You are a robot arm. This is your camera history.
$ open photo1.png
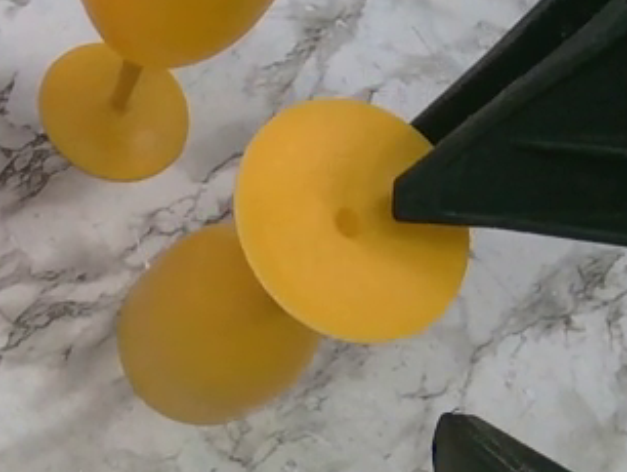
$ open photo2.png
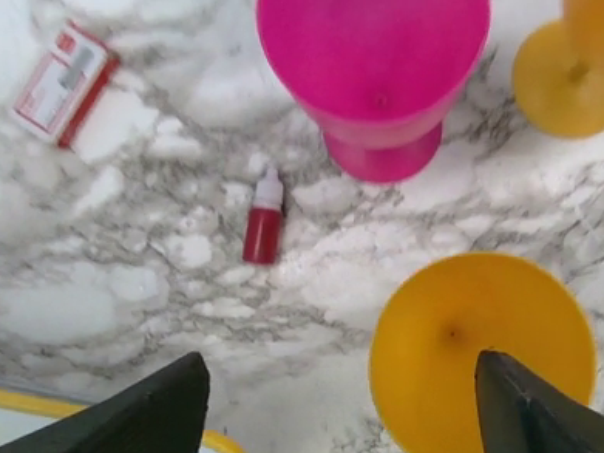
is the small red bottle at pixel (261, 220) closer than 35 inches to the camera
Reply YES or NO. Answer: YES
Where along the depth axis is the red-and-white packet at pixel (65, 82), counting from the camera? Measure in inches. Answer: About 15.8 inches
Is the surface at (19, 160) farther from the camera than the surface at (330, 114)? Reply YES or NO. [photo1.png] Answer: YES
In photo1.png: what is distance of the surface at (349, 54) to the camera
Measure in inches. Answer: About 18.6 inches
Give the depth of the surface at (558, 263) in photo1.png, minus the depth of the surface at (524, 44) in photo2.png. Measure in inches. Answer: 4.3 inches
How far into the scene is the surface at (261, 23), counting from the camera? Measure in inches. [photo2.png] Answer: About 9.0 inches
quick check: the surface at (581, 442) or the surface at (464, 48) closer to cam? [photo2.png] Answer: The surface at (581, 442)
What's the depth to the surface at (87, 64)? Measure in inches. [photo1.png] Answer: About 15.8 inches
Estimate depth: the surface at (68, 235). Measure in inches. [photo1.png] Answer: About 14.5 inches
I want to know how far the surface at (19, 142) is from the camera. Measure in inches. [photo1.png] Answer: About 14.8 inches
